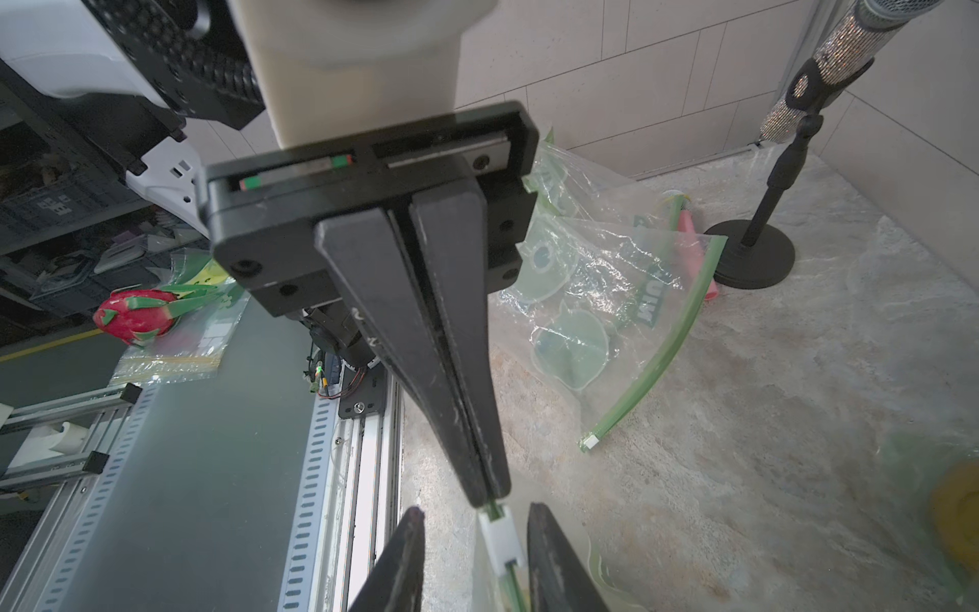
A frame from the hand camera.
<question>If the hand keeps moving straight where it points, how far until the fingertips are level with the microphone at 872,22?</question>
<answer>27.2cm.</answer>
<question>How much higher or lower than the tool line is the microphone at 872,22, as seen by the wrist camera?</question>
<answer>Up 16.3cm.</answer>
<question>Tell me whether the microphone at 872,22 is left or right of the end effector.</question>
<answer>Right.</answer>
